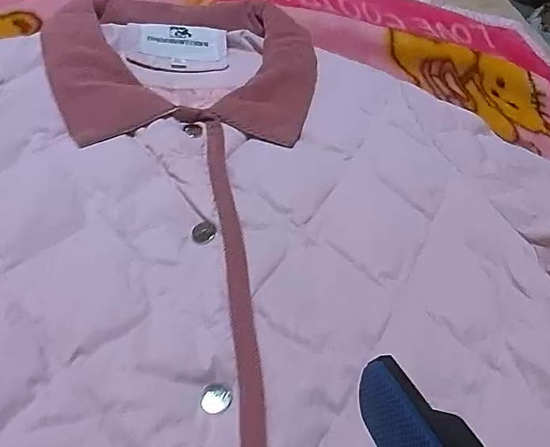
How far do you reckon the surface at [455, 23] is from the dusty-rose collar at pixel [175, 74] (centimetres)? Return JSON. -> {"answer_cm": 45.3}
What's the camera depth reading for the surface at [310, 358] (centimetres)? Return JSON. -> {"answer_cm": 24.1}
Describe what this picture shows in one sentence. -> A pale pink quilted jacket with a dusty-rose collar and front trim lies on a pink and yellow patterned fabric, with a blue and black gripper tip at the lower right.
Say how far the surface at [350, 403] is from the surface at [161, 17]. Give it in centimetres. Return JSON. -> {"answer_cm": 37.0}
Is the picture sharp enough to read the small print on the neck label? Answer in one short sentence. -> No, the image is too soft and grainy to read the label's small print clearly.
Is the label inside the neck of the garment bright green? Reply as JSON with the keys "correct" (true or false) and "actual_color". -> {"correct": false, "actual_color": "white"}
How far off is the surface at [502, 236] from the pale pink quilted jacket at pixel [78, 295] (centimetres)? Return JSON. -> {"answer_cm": 28.0}
